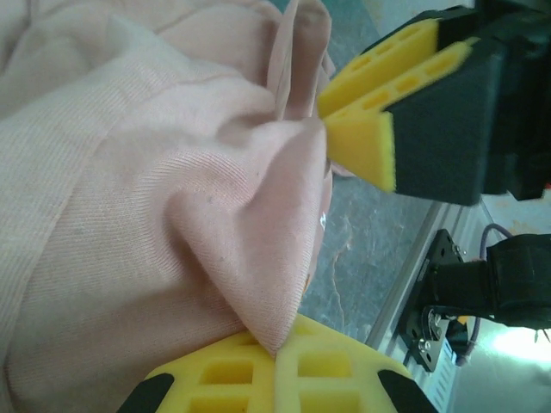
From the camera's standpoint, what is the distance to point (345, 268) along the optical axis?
32.5 centimetres

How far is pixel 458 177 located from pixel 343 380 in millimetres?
98

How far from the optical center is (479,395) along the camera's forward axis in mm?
444

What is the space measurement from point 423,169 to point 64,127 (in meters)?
0.12

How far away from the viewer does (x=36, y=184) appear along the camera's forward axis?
0.07 metres

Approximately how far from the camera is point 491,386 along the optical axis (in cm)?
47.3

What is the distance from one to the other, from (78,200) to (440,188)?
0.12 m

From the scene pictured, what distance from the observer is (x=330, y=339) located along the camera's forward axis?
7.3 centimetres

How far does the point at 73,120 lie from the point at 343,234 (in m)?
0.29

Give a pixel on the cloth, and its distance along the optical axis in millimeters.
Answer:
(129, 171), 79 millimeters

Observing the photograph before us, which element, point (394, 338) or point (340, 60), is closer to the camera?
point (394, 338)

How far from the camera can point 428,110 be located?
0.369ft

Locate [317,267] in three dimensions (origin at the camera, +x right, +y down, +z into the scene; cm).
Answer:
(4.0, 5.3, 29.9)

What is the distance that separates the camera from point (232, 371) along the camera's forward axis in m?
0.07

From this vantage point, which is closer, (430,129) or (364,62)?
(430,129)

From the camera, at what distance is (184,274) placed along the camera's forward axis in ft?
0.28

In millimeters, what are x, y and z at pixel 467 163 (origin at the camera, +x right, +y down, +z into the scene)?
(71, -16, 121)

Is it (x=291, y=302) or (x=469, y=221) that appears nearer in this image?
(x=291, y=302)
